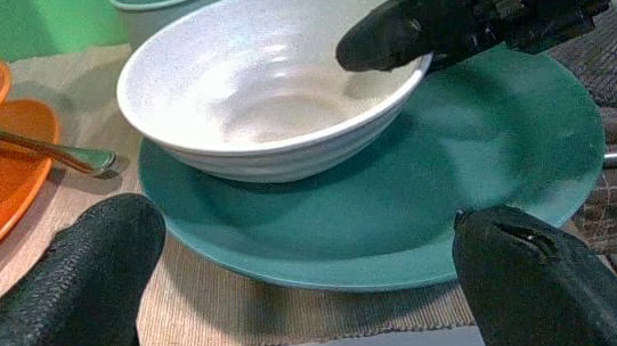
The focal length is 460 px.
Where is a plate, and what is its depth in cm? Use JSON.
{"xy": [501, 128], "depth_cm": 24.2}
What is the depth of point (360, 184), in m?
0.241
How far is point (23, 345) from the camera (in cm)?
5.6
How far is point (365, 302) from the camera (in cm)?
20.4
